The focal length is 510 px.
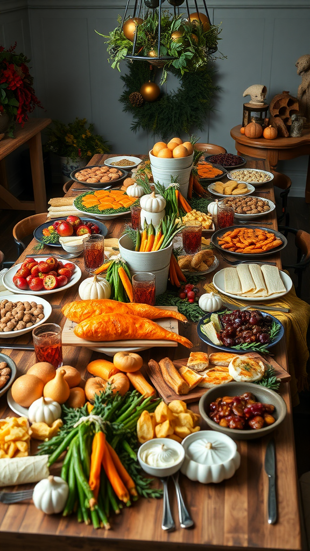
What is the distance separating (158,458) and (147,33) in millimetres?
2001

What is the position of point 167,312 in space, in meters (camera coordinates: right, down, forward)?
(0.04, 0.12, 1.73)

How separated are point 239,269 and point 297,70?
11.6 feet

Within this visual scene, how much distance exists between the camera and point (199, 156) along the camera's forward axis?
3102 millimetres

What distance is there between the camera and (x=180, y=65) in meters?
2.38

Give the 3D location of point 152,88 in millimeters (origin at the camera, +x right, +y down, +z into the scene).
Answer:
(-24, -1881, 5156)

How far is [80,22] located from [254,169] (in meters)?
3.10

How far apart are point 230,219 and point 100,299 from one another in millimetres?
1052

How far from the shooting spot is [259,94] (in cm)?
475

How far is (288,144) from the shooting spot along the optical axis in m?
4.48

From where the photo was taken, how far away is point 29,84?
429 centimetres

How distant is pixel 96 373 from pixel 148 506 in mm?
487

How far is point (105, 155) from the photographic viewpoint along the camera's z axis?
385 cm

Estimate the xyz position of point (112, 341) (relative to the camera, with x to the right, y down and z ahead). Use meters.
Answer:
(-0.13, 0.21, 1.62)

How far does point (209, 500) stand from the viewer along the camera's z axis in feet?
3.71

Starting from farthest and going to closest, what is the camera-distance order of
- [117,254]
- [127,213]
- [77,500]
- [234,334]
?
1. [127,213]
2. [117,254]
3. [234,334]
4. [77,500]

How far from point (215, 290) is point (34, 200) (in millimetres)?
3466

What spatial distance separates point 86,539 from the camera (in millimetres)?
1051

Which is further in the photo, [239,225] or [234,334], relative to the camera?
[239,225]

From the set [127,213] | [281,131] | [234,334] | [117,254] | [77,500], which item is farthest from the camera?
[281,131]

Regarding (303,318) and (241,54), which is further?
(241,54)

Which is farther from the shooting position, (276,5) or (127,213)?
(276,5)

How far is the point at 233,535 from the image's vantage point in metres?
1.05
